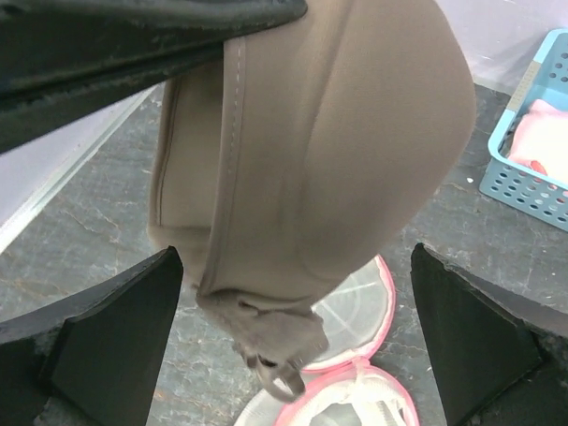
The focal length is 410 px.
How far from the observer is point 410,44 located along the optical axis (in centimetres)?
11.0

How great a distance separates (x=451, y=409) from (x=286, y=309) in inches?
2.33

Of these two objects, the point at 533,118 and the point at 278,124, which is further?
the point at 533,118

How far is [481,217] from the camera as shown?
0.455 m

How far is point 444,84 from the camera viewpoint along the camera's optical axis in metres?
0.119

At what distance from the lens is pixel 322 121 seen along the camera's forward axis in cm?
10.7

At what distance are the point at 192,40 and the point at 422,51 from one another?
0.067m

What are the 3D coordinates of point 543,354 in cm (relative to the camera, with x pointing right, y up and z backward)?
(4.5, -2.4, -6.8)

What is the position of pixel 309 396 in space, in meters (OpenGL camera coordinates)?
(0.022, -0.160, -0.352)

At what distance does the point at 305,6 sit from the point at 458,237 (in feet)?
1.337

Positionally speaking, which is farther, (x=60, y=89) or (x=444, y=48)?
(x=444, y=48)

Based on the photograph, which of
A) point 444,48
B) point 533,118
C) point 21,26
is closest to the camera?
point 21,26

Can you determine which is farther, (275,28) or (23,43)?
(275,28)

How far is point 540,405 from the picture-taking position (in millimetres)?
69

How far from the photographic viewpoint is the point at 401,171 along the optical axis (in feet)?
0.396

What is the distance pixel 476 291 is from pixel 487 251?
0.384 m

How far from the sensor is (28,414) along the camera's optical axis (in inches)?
2.69

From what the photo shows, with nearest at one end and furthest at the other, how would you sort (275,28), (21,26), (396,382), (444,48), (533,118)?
(21,26)
(275,28)
(444,48)
(396,382)
(533,118)

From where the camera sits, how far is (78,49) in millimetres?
64

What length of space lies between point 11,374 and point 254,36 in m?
0.081

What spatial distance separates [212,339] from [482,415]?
375 mm

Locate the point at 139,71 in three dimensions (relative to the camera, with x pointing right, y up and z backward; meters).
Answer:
(-0.029, 0.029, -0.083)

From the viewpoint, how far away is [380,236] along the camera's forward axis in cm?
13.3
